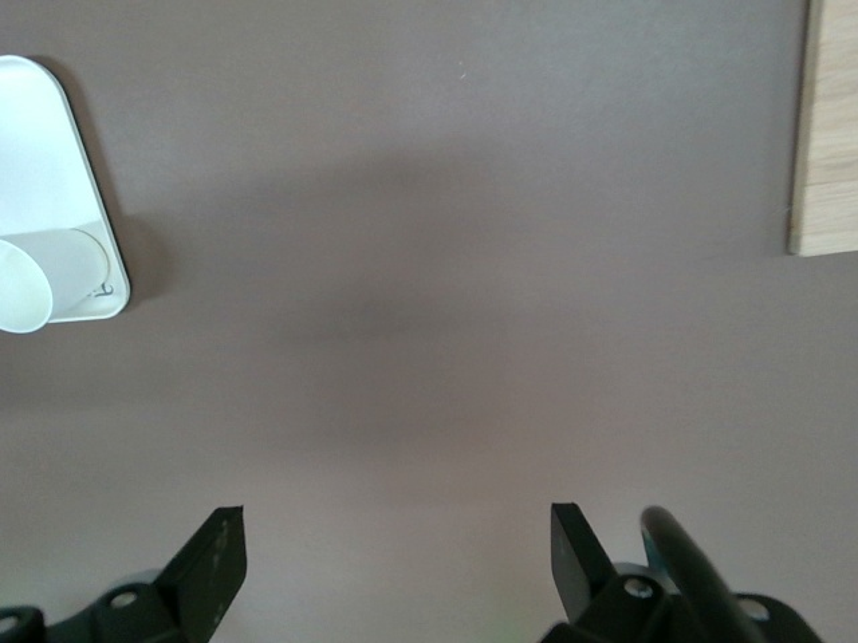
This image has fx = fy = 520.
Where is the cup left-right relative to the gripper fingers, and how far, in cm? Round it. Write numbers in words.

Twenty-eight centimetres left

depth of the cup
I need it in cm. Round it. Write numbers in words.

Forty centimetres

